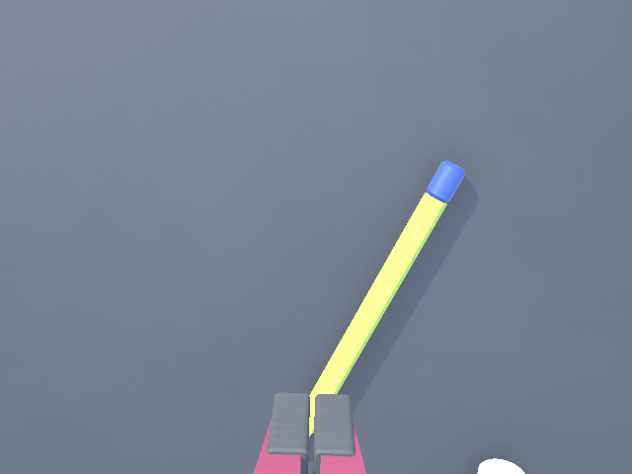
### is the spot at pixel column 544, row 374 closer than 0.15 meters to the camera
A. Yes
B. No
B.

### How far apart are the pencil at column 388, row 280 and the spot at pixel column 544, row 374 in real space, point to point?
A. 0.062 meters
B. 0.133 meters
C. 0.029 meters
A.

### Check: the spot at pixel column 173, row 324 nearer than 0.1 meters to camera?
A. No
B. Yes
A.

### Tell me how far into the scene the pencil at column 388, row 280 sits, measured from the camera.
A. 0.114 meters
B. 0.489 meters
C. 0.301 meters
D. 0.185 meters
D.

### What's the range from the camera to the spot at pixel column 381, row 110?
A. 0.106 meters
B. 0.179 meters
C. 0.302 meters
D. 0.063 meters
B.

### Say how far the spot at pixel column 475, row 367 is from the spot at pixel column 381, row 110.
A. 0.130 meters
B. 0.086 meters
B.

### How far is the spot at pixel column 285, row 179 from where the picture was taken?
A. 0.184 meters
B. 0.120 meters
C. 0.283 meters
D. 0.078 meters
A.

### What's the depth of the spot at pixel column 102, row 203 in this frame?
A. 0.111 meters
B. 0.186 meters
B.

